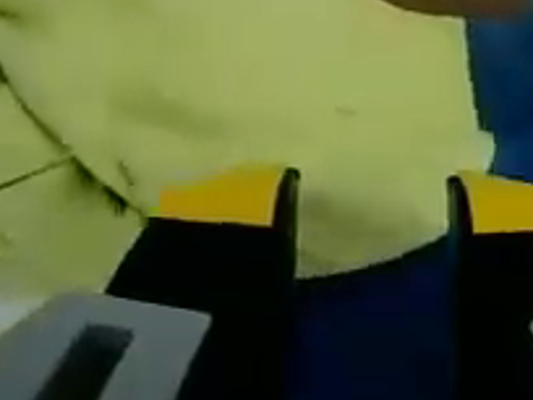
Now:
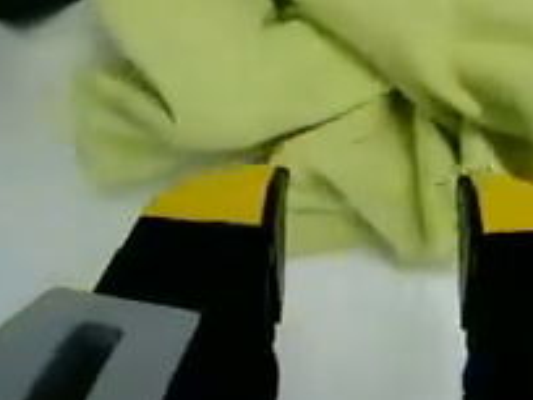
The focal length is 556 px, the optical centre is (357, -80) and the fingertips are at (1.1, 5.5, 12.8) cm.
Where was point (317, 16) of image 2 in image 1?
[16, 84]
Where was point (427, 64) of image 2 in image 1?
[99, 139]
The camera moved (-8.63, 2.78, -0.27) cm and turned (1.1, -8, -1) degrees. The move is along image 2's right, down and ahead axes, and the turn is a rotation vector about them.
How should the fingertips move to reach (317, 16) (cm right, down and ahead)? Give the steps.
Match in image 1: (16, 84)
Lens distortion: too large to triangulate
Depth: about 18.4 cm
Right of the camera = (x - centre x) * depth / focal length = (317 - 357) * 18.4 / 556 = -1.3 cm
Down from the camera = (y - centre y) * depth / focal length = (16 - (-80)) * 18.4 / 556 = 3.2 cm
Offset = (right, down, depth) - fingertips = (-1.3, 3.2, 18.4) - (1.1, 5.5, 12.8) = (-2.4, -2.3, 5.6) cm
Between the fingers? no
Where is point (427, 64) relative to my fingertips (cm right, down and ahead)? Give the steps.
Match in image 1: (99, 139)
Lens distortion: too large to triangulate
Depth: about 16.3 cm
Right of the camera = (x - centre x) * depth / focal length = (427 - 357) * 16.3 / 556 = 2.1 cm
Down from the camera = (y - centre y) * depth / focal length = (64 - (-80)) * 16.3 / 556 = 4.2 cm
Offset = (right, down, depth) - fingertips = (2.1, 4.2, 16.3) - (1.1, 5.5, 12.8) = (1.0, -1.3, 3.5) cm
Between the fingers? no
